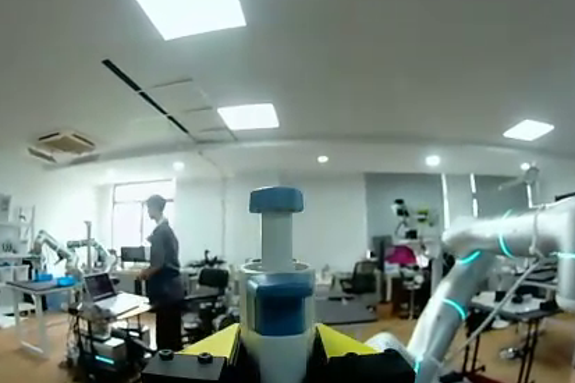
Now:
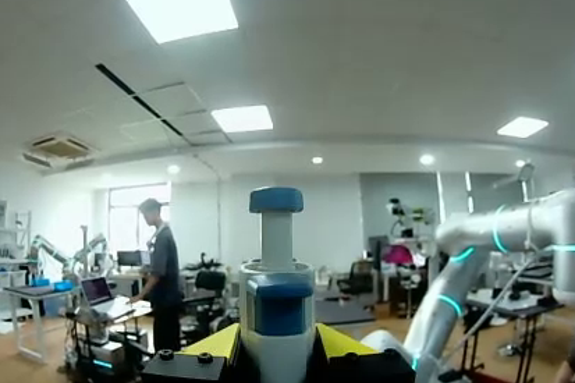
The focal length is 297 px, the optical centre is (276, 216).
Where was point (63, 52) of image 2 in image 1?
[69, 47]
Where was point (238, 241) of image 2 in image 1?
[242, 239]
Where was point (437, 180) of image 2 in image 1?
[442, 181]
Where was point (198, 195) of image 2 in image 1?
[203, 192]
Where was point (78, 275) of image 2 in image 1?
[81, 270]
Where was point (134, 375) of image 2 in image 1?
[136, 371]
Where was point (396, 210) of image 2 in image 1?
[400, 211]
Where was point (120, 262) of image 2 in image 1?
[123, 258]
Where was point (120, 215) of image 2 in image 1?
[124, 210]
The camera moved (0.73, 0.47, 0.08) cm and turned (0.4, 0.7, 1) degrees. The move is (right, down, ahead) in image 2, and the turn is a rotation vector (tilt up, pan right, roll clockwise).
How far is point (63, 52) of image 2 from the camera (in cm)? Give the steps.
In image 1: (69, 47)
Lens distortion: too large to triangulate
Depth ≈ 151.2 cm
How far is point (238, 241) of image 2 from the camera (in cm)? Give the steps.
In image 1: (242, 239)
Lens distortion: small
Without the rotation = (242, 239) rotated by (-0.4, -0.7, -1) degrees = (239, 242)
Shift in x = 239 − 238 = 1 px, too small to triangulate
Depth ≈ 535.9 cm
